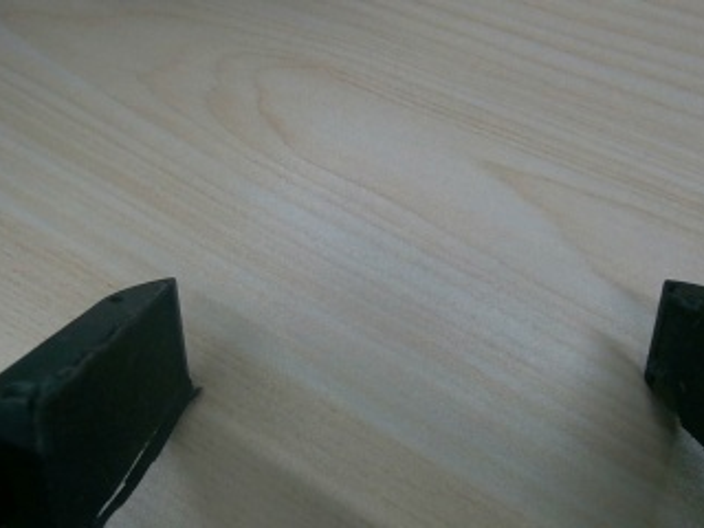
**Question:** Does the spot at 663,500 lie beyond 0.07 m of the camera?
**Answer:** yes

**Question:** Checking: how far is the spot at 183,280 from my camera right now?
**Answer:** 0.109 m

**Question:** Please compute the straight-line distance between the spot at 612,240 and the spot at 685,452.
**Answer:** 0.046 m

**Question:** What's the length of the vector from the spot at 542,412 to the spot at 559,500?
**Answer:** 0.016 m

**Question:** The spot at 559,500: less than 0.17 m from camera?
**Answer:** yes

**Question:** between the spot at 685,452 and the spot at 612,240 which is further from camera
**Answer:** the spot at 612,240

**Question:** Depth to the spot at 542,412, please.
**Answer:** 0.093 m

